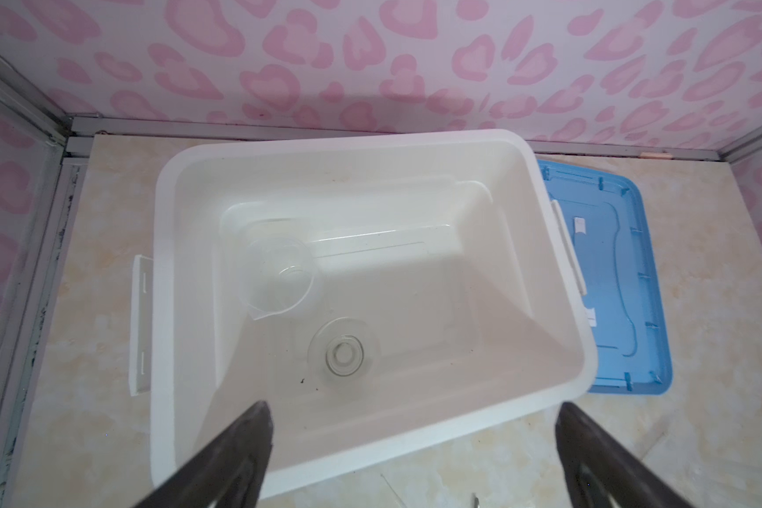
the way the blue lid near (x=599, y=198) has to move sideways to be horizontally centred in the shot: left.
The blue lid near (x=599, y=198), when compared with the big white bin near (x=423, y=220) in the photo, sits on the right.
